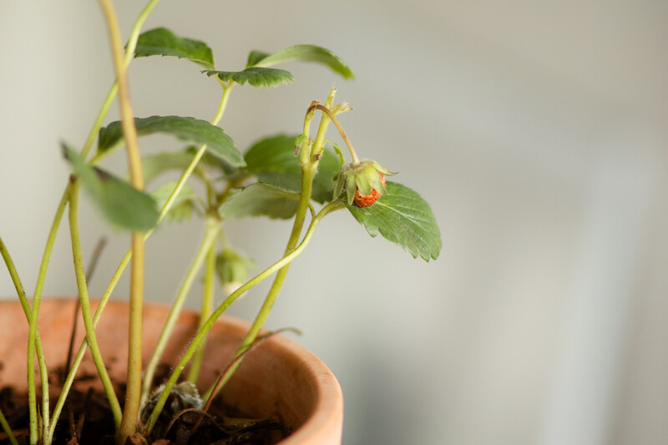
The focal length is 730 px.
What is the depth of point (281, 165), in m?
0.287
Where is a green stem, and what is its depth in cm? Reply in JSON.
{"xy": [124, 265], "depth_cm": 22.7}
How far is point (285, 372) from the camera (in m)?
0.242
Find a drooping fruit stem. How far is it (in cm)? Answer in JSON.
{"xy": [340, 129], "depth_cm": 20.4}
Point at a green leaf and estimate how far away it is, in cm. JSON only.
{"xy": [178, 131], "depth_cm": 18.8}
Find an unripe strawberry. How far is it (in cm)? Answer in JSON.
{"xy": [361, 182], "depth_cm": 20.8}
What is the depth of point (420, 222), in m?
0.225
